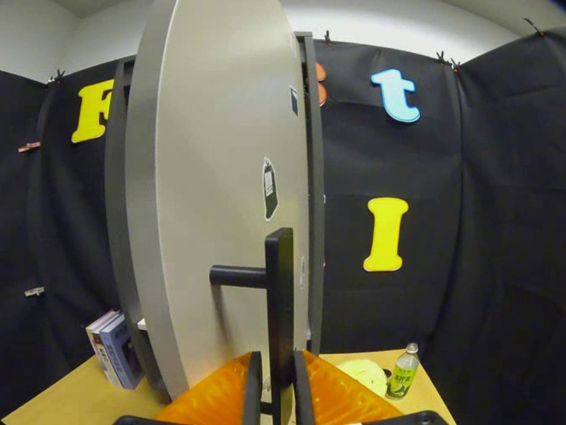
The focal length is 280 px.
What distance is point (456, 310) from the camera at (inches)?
33.6 inches

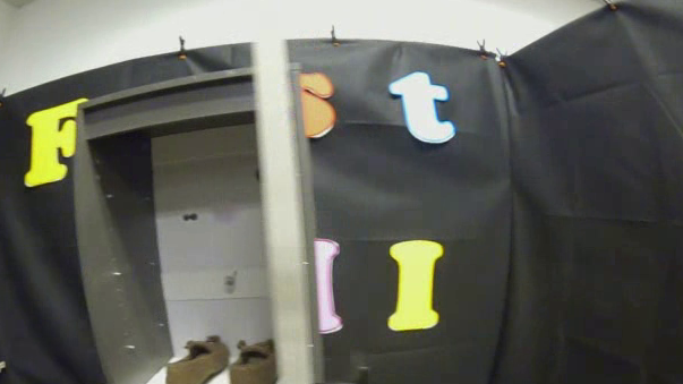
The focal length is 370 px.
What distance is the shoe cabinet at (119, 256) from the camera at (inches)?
22.5 inches

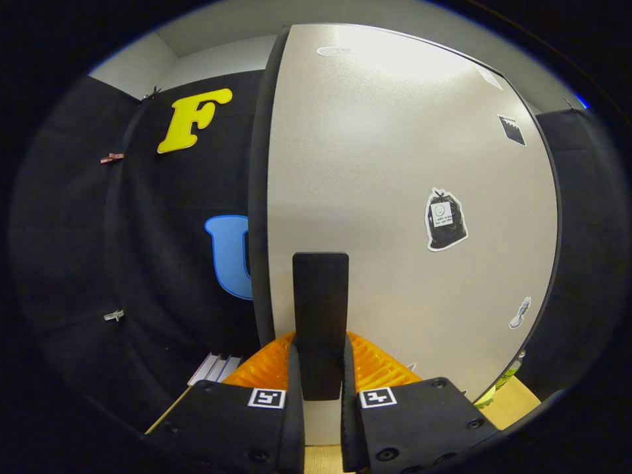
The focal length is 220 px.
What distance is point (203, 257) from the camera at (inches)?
22.1 inches

